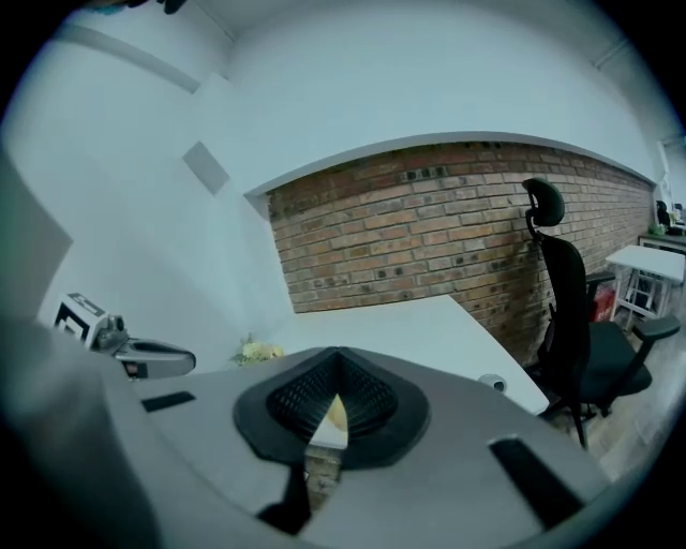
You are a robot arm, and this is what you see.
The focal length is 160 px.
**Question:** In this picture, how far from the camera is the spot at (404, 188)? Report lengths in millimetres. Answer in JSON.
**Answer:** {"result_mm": 645}

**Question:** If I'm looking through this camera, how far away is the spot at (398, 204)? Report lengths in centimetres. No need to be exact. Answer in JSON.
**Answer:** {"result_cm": 67}

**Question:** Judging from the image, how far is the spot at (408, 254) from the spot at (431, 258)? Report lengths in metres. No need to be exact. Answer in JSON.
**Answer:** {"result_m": 0.11}

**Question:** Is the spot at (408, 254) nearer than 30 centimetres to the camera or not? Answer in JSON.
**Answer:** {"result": false}

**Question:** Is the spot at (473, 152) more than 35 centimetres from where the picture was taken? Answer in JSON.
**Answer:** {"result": true}

